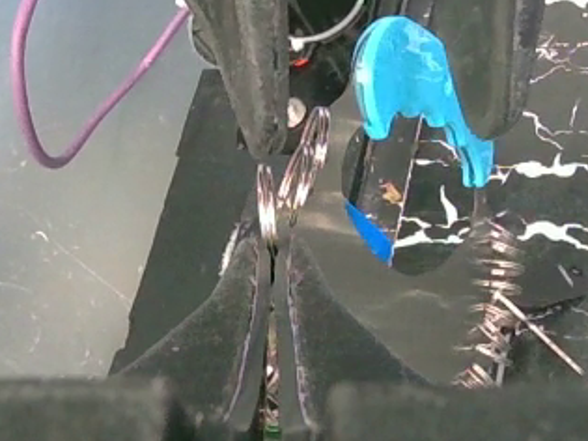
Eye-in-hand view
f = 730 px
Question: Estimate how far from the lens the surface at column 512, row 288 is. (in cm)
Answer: 36.0

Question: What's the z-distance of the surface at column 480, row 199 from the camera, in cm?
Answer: 37.7

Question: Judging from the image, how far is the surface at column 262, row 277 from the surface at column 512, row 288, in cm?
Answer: 26.7

